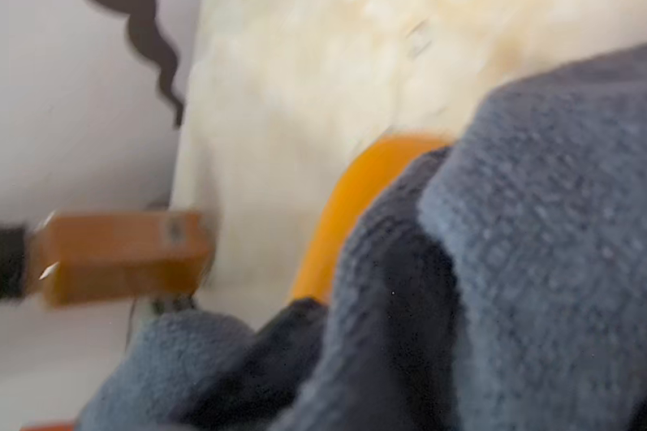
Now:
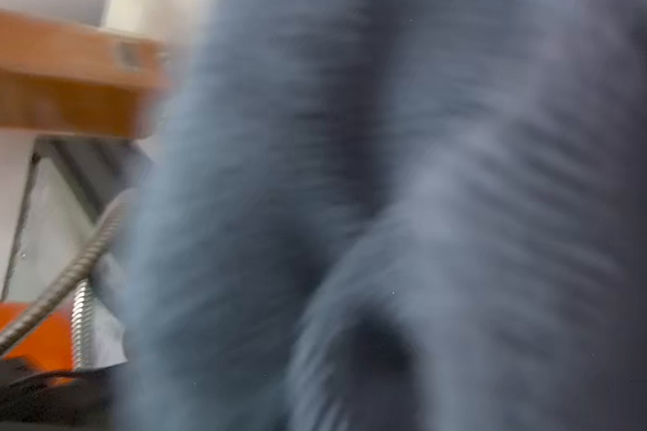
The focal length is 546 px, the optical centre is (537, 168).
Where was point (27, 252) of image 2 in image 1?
hidden
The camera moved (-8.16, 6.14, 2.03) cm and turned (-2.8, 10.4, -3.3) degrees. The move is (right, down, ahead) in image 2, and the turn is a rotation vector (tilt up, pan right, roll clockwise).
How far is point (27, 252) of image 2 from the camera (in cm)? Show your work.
Match in image 1: hidden, so can't triangulate
Depth ≈ 42.3 cm
